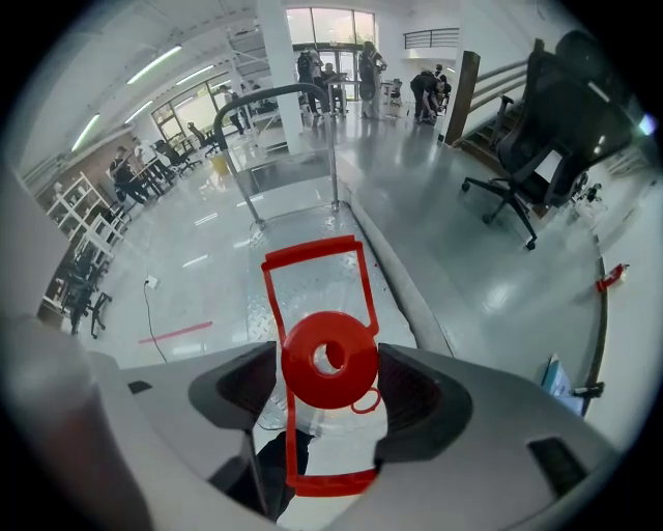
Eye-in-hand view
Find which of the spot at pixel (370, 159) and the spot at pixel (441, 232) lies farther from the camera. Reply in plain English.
Of the spot at pixel (370, 159) and the spot at pixel (441, 232), the camera is farther from the spot at pixel (370, 159).
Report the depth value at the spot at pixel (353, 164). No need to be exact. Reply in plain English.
The depth at the spot at pixel (353, 164) is 110 cm.
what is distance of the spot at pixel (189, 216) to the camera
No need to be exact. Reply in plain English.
From the viewpoint of this photo, the spot at pixel (189, 216) is 148 cm away.
